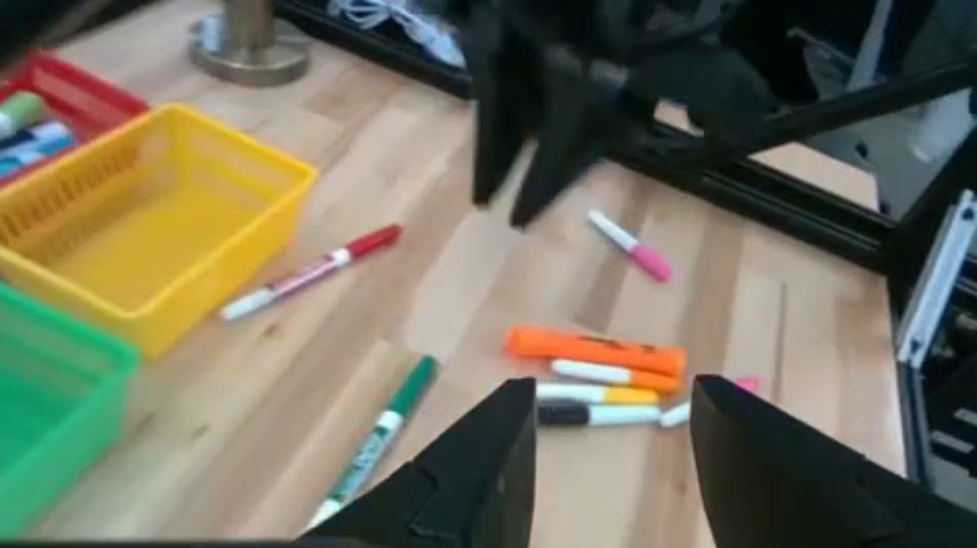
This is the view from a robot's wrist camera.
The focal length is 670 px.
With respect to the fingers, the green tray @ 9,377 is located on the left.
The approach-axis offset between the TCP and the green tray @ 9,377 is 20.5 centimeters.
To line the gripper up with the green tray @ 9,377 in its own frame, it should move 29.1 centimeters to the left and 10.0 centimeters down.
